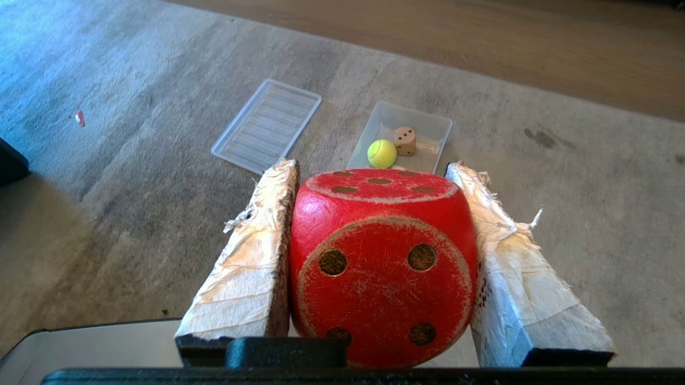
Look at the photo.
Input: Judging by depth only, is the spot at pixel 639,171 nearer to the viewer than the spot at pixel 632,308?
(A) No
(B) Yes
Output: A
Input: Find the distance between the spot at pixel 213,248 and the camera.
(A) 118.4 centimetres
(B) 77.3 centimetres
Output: B
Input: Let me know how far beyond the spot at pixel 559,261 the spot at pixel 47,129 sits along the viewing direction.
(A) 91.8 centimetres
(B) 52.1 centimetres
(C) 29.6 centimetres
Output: C
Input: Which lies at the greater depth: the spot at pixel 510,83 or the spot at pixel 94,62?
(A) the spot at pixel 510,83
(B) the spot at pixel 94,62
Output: B
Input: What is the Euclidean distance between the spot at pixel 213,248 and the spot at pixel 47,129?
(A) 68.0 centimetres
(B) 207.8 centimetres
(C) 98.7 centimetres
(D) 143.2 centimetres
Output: A
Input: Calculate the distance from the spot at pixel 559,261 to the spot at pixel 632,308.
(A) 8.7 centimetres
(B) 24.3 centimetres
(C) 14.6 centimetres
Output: C
